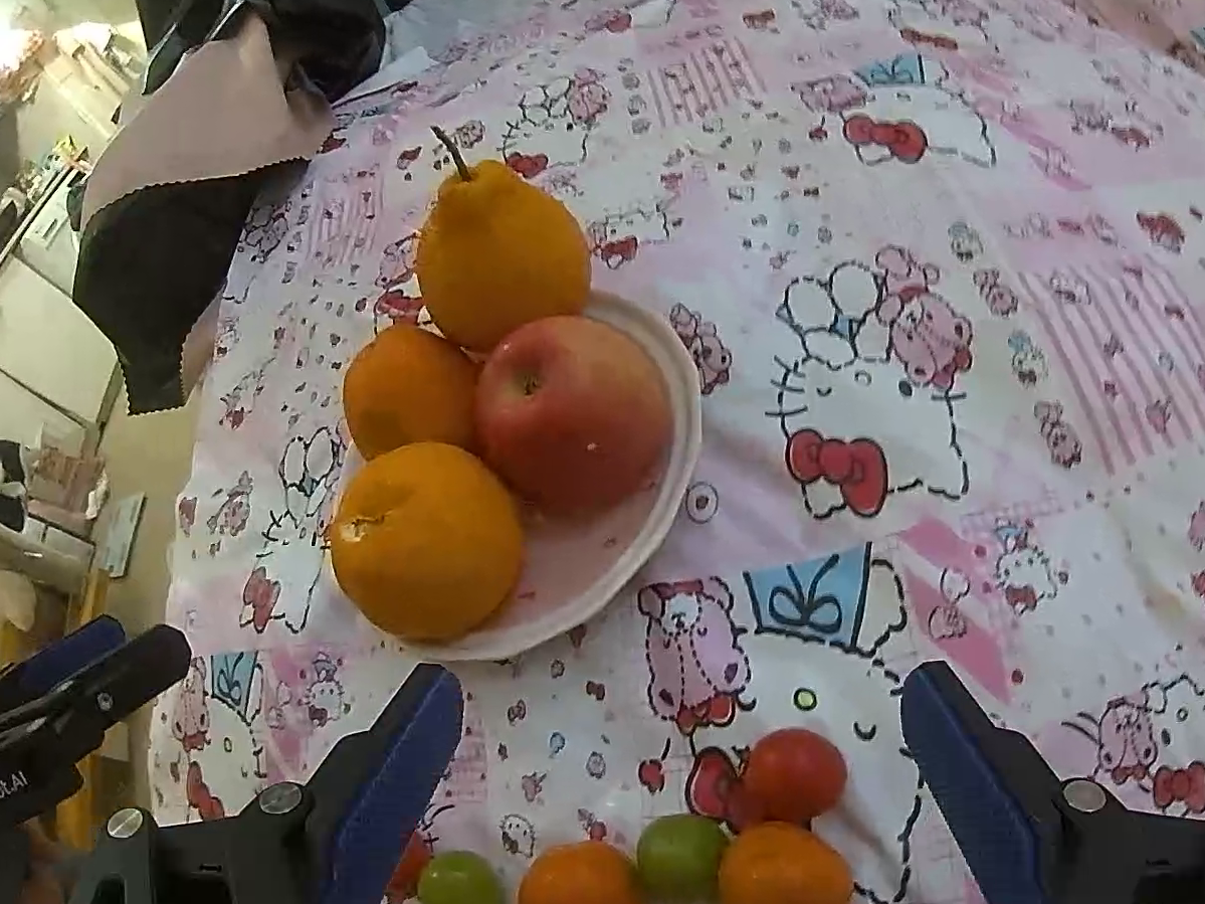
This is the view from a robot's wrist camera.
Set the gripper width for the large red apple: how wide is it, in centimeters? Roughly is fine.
8

